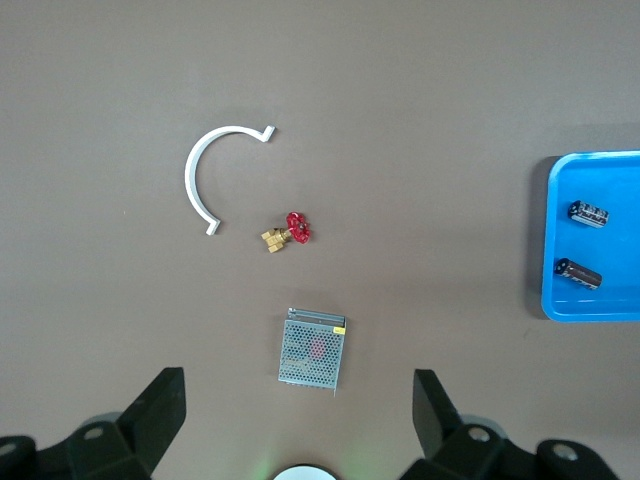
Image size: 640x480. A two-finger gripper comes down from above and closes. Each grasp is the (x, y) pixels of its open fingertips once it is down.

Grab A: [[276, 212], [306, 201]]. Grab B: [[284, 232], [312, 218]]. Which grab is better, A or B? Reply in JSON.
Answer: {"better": "B", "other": "slips"}

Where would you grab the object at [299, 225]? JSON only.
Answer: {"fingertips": [[286, 231], [311, 221]]}

